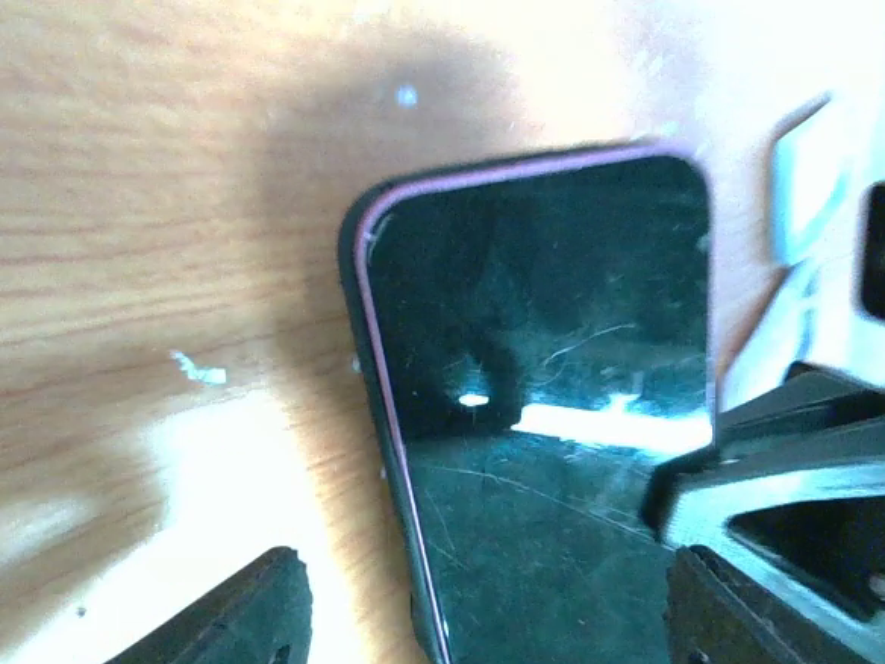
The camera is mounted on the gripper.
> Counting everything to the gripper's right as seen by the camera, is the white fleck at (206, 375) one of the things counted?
no
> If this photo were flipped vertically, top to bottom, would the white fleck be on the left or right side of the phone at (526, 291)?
left
